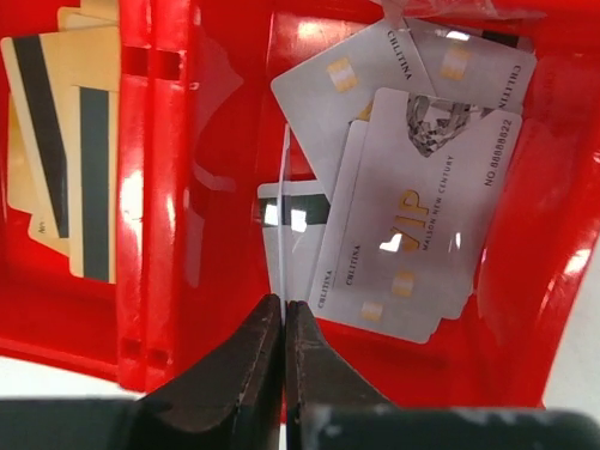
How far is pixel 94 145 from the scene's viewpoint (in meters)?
0.220

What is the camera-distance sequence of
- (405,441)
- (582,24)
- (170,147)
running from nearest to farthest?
(405,441) → (582,24) → (170,147)

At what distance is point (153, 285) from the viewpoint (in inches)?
6.19

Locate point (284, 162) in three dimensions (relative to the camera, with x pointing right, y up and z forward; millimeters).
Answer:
(-6, 25, 214)

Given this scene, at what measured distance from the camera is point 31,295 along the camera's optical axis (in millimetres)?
250

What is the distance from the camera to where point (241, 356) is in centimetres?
9.6

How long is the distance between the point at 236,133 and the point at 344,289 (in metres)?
0.079

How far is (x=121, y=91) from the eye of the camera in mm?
142

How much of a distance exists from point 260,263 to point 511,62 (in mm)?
126

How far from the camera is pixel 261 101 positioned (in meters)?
0.209

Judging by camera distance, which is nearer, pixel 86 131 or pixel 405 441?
pixel 405 441

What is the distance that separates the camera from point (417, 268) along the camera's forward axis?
8.32 inches

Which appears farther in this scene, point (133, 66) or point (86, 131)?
point (86, 131)

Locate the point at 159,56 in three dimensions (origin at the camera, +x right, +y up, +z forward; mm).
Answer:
(-36, 43, 136)

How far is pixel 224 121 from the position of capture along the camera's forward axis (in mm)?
175

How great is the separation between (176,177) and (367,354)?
0.124 m

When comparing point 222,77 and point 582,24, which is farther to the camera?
point 222,77

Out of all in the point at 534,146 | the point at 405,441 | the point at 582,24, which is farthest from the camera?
the point at 534,146

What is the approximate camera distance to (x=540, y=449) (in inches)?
1.18

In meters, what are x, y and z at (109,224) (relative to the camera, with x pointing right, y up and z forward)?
(-0.085, 0.000, 0.231)

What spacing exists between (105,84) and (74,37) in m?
0.021

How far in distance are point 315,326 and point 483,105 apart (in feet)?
0.384

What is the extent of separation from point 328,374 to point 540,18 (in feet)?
0.333
